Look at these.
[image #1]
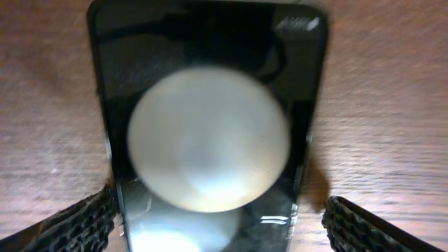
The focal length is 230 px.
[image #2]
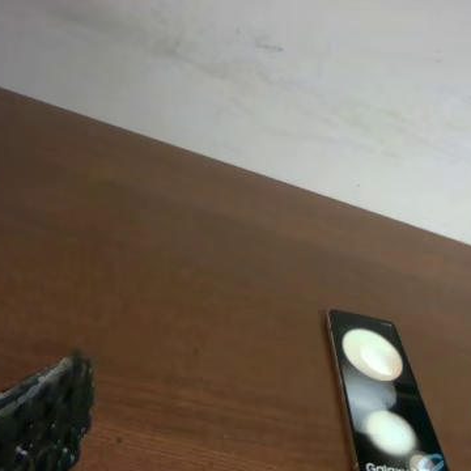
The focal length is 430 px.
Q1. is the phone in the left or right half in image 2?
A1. right

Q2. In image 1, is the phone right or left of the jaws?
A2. left

